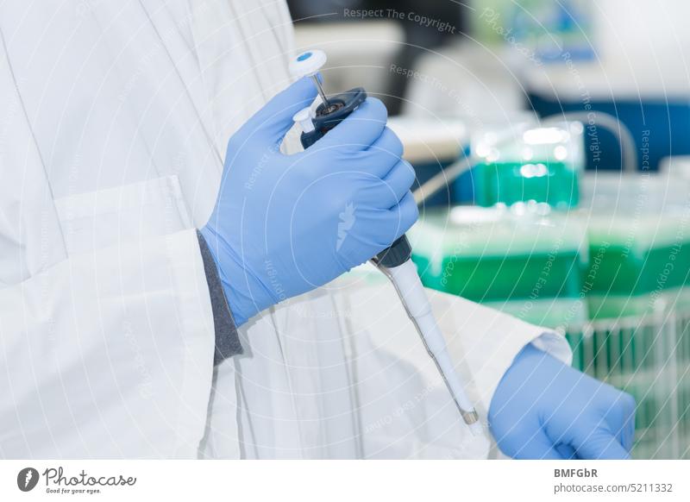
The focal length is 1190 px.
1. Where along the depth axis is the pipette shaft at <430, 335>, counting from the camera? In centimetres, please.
67.1 cm
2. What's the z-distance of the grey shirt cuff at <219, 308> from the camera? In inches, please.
24.4 in
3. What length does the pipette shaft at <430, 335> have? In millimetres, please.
104 mm
